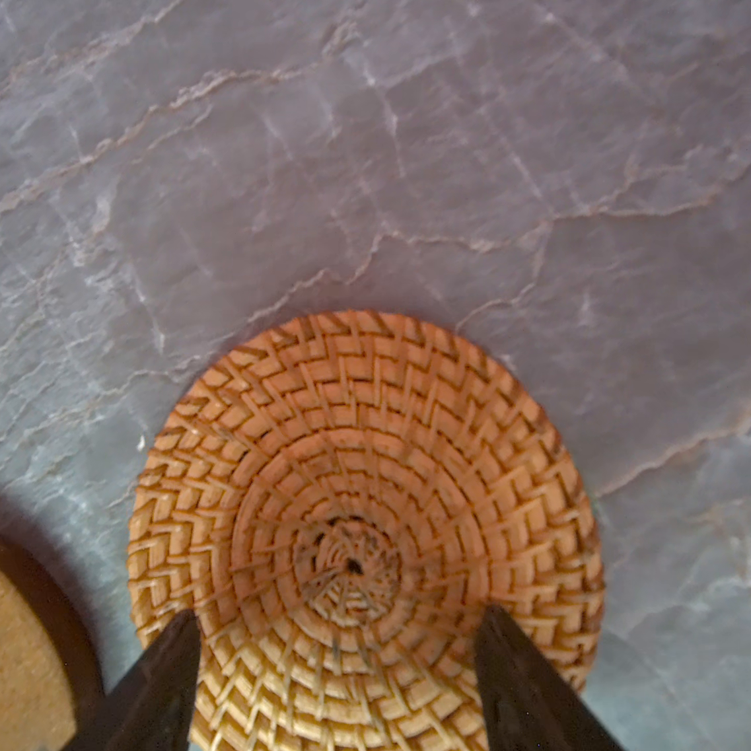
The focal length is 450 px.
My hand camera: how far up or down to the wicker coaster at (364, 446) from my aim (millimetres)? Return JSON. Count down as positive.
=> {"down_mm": -32}
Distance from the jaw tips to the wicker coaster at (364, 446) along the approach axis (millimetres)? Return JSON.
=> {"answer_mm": 22}
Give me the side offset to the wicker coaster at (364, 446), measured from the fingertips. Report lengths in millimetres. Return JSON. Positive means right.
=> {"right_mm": 7}
